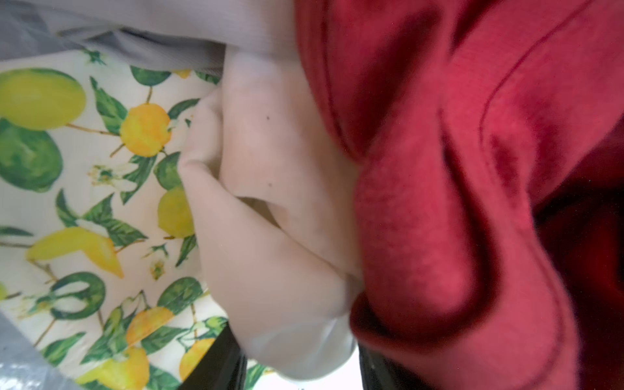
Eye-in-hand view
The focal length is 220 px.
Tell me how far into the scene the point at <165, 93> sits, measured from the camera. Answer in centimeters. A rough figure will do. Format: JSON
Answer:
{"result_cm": 10}
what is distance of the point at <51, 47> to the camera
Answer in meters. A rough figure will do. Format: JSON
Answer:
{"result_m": 0.09}
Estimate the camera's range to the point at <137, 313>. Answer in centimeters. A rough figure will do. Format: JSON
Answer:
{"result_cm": 9}
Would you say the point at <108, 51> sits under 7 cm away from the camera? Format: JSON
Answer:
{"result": false}
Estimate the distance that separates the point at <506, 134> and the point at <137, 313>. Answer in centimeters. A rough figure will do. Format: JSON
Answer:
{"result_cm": 15}
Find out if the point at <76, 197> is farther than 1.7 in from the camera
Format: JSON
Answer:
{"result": true}
